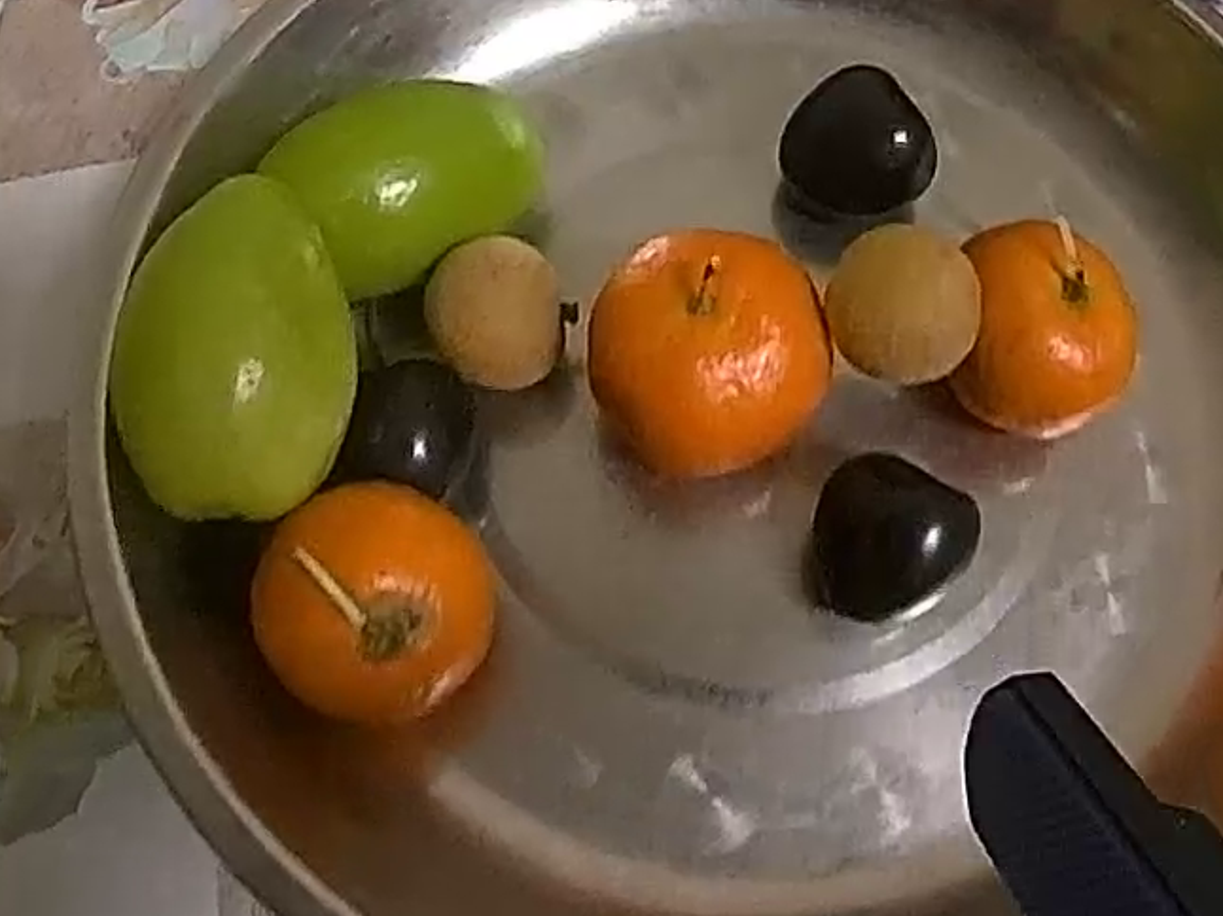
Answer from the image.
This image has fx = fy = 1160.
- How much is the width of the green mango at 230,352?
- 3.9 cm
